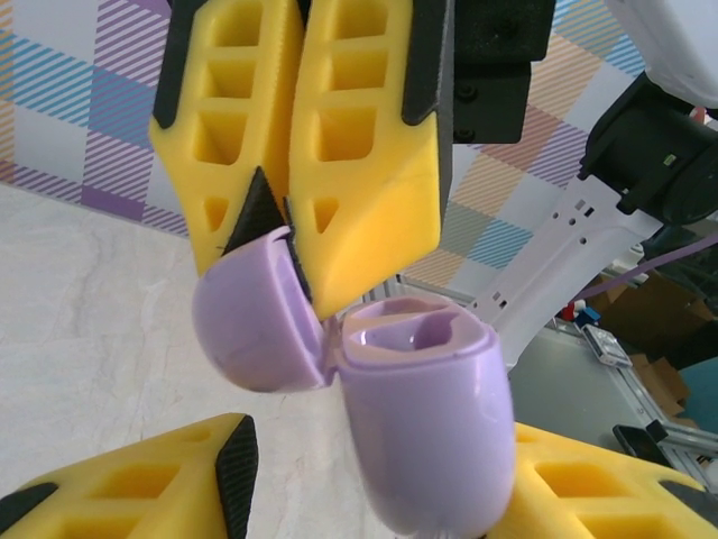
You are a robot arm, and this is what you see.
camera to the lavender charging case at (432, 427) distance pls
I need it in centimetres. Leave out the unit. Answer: 5.4
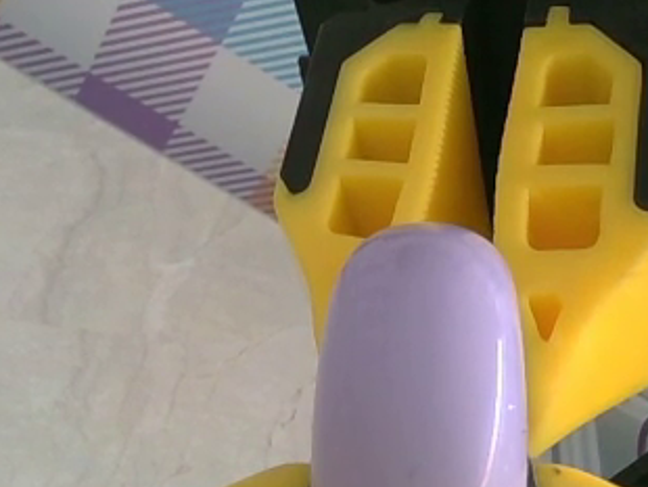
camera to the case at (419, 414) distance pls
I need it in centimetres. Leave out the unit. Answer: 6.8
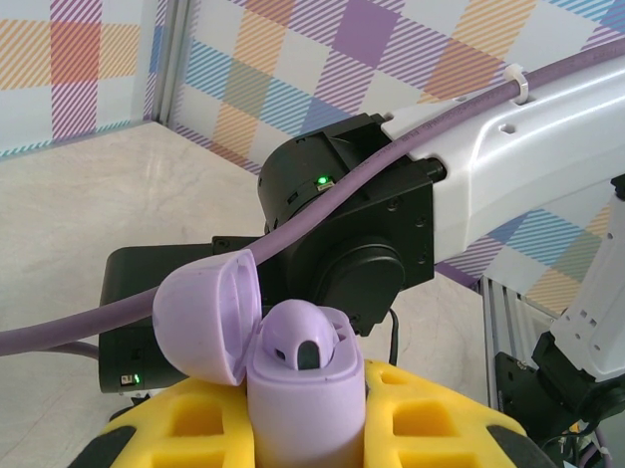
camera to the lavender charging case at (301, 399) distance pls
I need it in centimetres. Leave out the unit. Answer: 5.7
